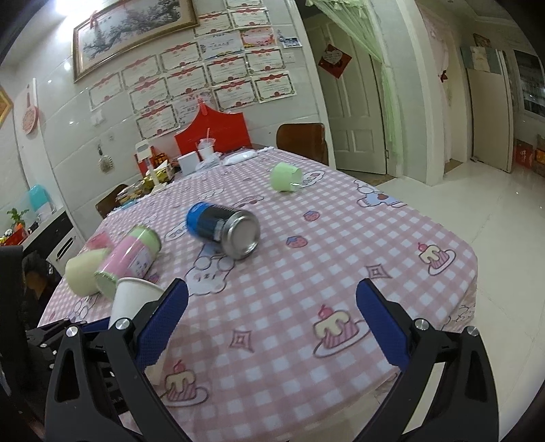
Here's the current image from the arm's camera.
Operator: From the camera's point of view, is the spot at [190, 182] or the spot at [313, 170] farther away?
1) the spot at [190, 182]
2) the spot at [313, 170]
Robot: 1) the spot at [190, 182]
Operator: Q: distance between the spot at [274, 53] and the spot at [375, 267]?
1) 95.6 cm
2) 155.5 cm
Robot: 2) 155.5 cm
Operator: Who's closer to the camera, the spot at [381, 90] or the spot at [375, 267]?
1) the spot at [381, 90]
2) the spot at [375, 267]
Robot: 2) the spot at [375, 267]
